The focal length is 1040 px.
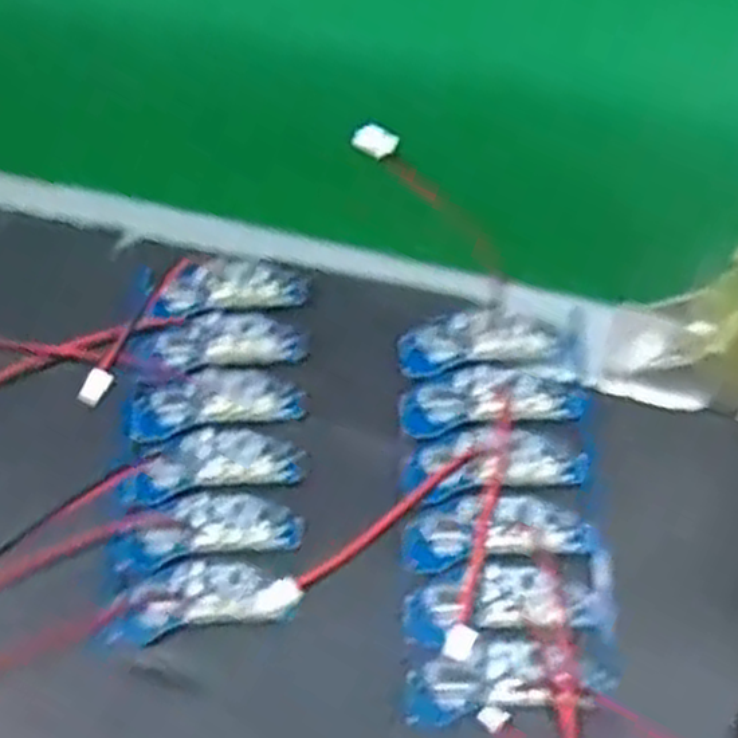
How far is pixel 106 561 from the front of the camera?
1.249ft

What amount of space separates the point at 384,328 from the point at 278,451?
0.236 ft

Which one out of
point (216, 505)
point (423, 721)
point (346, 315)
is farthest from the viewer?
point (346, 315)

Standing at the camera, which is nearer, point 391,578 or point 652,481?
point 391,578

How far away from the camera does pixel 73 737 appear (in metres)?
0.357

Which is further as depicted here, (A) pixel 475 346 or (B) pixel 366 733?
(A) pixel 475 346

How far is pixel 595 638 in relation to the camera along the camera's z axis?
0.360 metres

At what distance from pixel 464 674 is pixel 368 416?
0.352 ft

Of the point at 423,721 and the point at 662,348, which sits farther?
the point at 662,348

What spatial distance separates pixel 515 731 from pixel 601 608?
5.3cm

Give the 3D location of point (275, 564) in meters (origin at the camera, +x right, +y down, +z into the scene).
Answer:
(-0.034, 0.070, 0.375)

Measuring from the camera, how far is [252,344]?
417 mm

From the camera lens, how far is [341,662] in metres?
0.357

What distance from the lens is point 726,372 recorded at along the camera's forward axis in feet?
1.239

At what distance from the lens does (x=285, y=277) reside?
435mm

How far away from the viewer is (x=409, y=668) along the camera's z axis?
35.4cm

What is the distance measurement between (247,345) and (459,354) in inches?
3.33

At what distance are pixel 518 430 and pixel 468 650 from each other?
0.084 m

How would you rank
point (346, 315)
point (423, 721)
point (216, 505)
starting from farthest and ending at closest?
point (346, 315), point (216, 505), point (423, 721)

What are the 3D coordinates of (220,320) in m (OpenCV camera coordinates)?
(-0.061, -0.020, 0.425)

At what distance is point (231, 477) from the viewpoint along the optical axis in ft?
1.283

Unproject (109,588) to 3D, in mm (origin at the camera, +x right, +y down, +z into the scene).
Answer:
(-94, 80, 377)

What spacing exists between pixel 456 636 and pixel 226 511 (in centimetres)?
9.5
